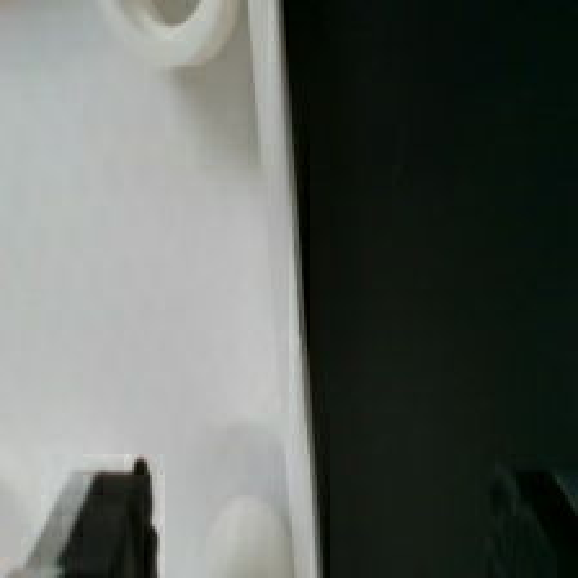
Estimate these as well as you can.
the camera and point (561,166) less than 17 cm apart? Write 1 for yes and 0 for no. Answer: 1
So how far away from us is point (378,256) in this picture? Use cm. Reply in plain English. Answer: Somewhere near 13.1 cm.
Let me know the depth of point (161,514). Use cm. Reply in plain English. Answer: I'd estimate 14.9 cm.
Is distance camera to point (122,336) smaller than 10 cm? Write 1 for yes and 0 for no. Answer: 0
